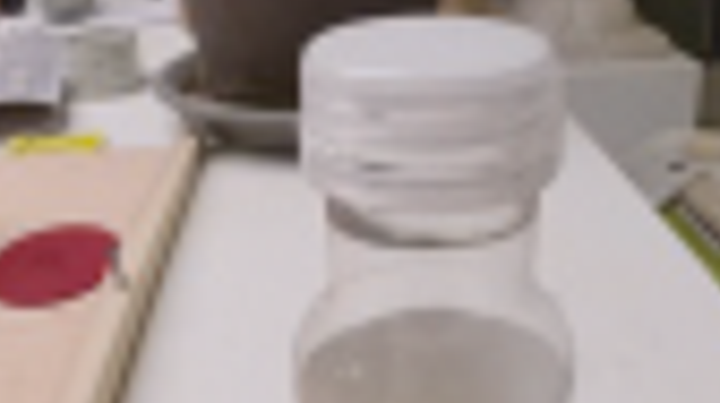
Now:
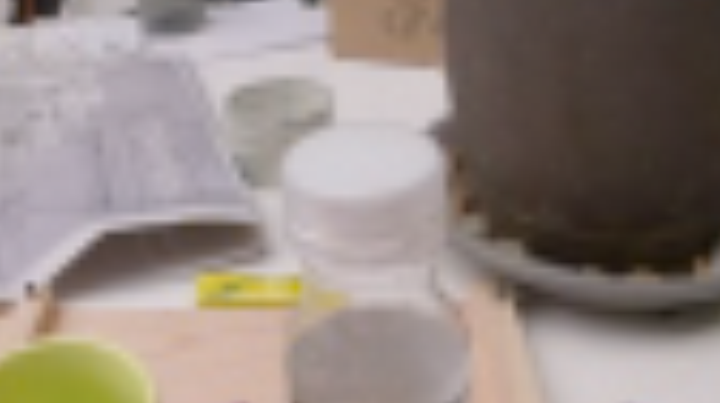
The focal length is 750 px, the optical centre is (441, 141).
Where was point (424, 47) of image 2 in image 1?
hidden
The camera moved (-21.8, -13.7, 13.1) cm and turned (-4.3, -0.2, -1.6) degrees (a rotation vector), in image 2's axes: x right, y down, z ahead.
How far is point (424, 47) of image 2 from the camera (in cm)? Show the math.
Same point in image 1: hidden, so can't triangulate
Depth by eye ≈ 75.8 cm
